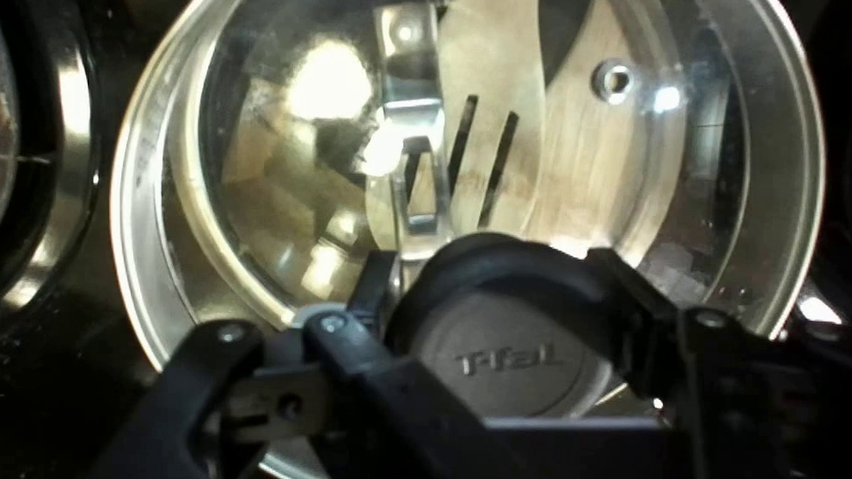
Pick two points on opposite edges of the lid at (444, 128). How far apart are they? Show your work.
Physical size ~ 19.6 cm
Opposite edges: (119, 146), (816, 108)
Apparent size = sqrt((816 - 119)**2 + (146 - 108)**2) = 698 px
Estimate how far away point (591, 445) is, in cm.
9.2
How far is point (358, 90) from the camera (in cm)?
20.5
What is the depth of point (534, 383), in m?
0.15
